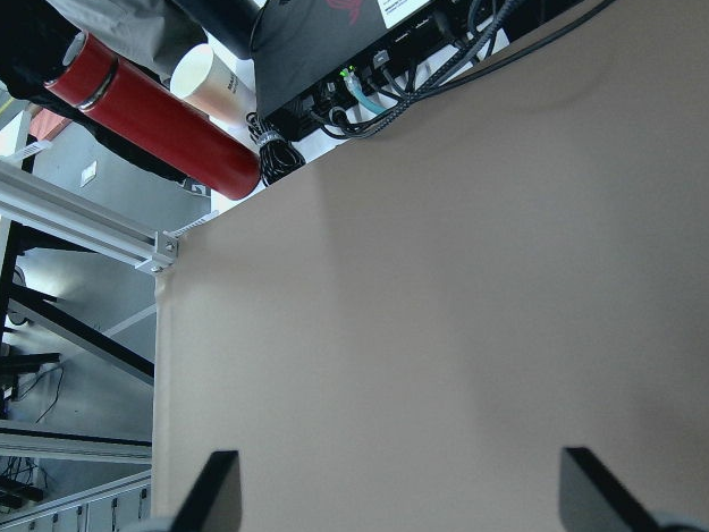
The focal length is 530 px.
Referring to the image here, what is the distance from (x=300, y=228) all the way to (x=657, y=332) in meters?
0.28

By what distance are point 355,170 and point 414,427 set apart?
20.9 cm

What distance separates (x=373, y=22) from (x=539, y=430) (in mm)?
389

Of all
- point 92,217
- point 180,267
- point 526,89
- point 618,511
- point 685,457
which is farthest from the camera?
point 180,267

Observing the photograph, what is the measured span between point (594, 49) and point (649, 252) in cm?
14.8

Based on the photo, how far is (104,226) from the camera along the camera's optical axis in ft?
1.51

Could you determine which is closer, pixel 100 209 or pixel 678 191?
pixel 678 191

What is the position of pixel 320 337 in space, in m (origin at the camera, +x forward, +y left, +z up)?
(0.397, 0.026, -0.054)

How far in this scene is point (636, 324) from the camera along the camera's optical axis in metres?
0.28

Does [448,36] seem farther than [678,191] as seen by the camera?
Yes

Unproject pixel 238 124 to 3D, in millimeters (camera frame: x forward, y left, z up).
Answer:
(632, 138, 169)

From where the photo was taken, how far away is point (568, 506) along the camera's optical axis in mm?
129

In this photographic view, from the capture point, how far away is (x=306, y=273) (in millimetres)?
426

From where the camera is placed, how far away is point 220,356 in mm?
449

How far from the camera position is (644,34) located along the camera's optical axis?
330 millimetres

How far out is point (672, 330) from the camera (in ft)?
0.88

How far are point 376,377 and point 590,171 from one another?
0.19 meters

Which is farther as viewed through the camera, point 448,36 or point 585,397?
point 448,36

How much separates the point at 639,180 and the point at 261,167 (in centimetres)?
37.8

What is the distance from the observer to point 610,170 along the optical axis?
0.31 meters

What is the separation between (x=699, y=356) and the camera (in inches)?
10.18

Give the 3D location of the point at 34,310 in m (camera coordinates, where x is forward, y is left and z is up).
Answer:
(1.026, 0.622, -0.086)

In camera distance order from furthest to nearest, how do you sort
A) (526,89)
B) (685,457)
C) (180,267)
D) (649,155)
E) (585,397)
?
(180,267), (526,89), (649,155), (585,397), (685,457)
